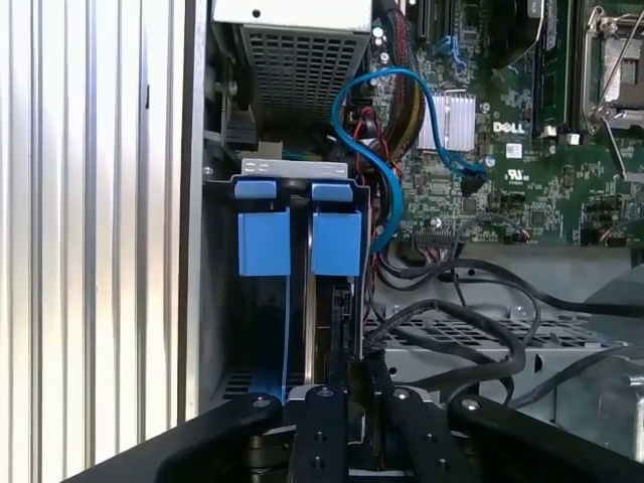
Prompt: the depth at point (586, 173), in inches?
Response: About 12.7 inches.

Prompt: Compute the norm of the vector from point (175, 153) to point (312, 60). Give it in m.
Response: About 0.167 meters.

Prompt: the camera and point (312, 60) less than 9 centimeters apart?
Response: No.

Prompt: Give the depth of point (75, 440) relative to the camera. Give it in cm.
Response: About 30.3 centimeters.

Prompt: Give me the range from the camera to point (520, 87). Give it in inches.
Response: About 12.3 inches.

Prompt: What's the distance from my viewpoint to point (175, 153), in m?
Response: About 0.308 meters.

